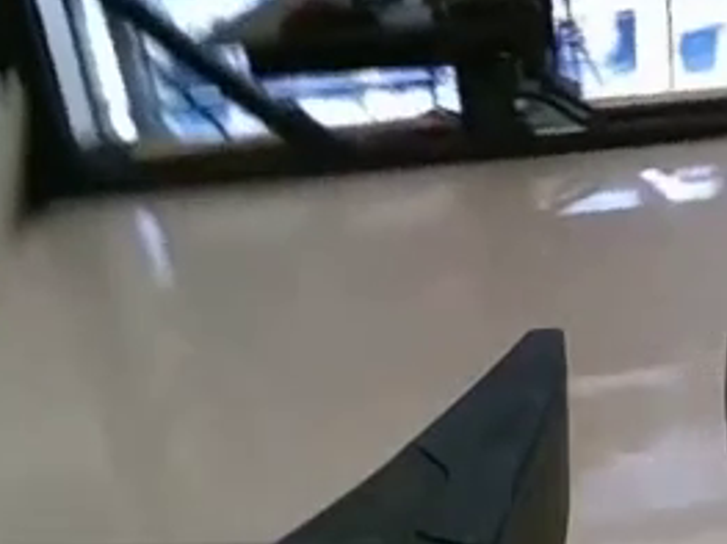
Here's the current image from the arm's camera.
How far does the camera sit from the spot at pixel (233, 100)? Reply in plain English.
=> The spot at pixel (233, 100) is at a depth of 797 mm.
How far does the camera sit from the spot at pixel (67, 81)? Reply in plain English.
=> The spot at pixel (67, 81) is at a depth of 796 mm.
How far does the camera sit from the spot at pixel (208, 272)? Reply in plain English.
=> The spot at pixel (208, 272) is at a depth of 625 mm.
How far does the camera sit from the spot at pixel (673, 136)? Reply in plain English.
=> The spot at pixel (673, 136) is at a depth of 737 mm.
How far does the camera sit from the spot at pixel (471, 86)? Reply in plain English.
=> The spot at pixel (471, 86) is at a depth of 742 mm.
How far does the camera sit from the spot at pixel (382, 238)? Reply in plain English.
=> The spot at pixel (382, 238) is at a depth of 634 mm.
